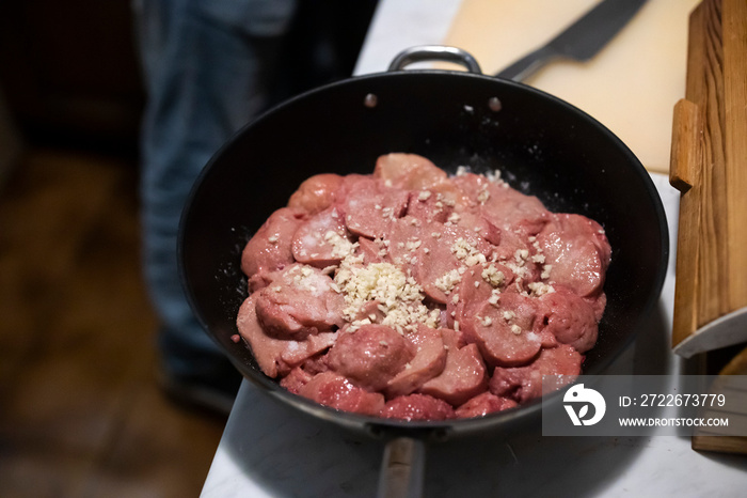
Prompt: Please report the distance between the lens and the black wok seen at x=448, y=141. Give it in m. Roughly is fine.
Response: Roughly 0.80m from the viewpoint.

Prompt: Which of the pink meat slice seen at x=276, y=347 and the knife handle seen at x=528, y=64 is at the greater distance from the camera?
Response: The more distant is the knife handle.

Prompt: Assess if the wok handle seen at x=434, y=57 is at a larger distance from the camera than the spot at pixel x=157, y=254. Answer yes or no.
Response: No

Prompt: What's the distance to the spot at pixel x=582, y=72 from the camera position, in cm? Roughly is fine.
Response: Around 85cm.

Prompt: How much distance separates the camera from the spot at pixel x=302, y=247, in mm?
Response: The spot at pixel x=302, y=247 sits about 707mm away.

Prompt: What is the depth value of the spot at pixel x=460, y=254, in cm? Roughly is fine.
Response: Roughly 69cm.

